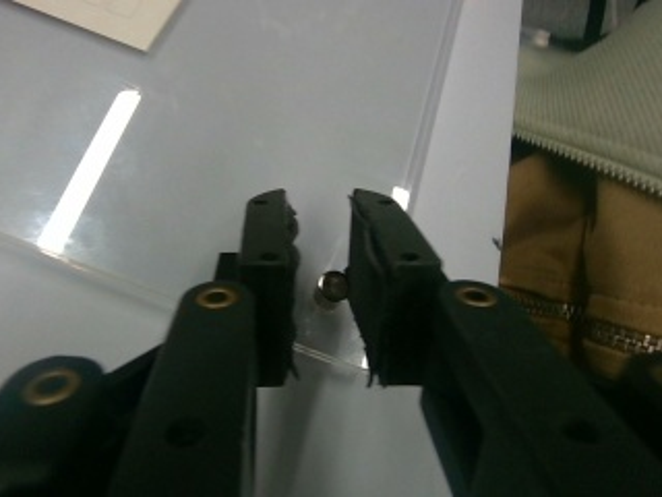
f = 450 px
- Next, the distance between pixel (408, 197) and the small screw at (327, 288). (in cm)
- About 4.7cm.
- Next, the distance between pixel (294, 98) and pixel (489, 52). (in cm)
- About 8.2cm.
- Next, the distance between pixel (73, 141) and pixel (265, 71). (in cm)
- About 6.3cm.
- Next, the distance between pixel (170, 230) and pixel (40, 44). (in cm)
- About 7.4cm.
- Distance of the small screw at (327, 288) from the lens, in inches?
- Roughly 4.2in from the viewpoint.
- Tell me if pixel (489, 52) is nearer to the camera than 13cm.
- no
